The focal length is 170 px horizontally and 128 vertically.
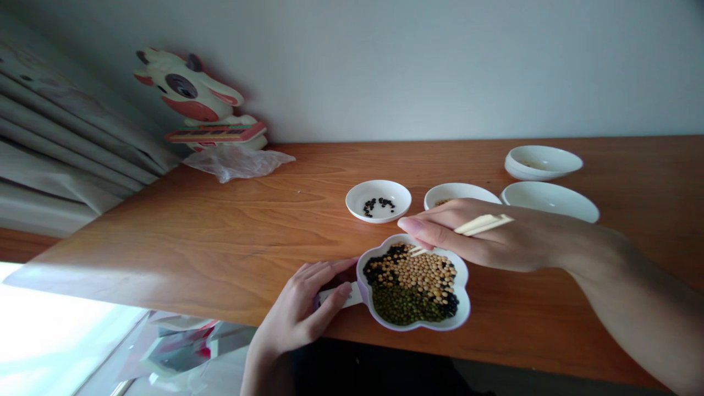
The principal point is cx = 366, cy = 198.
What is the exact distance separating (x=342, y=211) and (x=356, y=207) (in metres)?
0.04

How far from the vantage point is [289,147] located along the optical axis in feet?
1.92

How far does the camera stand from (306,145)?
1.923 feet

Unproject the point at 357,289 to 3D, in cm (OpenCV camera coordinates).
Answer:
(-1.1, 15.2, 21.6)

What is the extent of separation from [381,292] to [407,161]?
39.6cm

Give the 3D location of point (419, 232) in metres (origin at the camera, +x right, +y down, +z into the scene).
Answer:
(0.044, 0.037, 0.139)

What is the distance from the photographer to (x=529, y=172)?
0.35 metres

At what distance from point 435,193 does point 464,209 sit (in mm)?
165

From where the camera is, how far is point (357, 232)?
31.9 cm

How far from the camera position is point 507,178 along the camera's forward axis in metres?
0.39

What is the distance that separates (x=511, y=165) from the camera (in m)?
0.36

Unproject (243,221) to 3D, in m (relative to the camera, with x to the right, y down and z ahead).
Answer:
(-0.260, 0.063, 0.363)

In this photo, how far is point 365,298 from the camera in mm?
208

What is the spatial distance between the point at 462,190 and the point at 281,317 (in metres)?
0.34

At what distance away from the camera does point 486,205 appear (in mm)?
146

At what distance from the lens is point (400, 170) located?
0.44 m

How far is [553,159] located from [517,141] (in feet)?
0.57

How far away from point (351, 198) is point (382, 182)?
72 mm
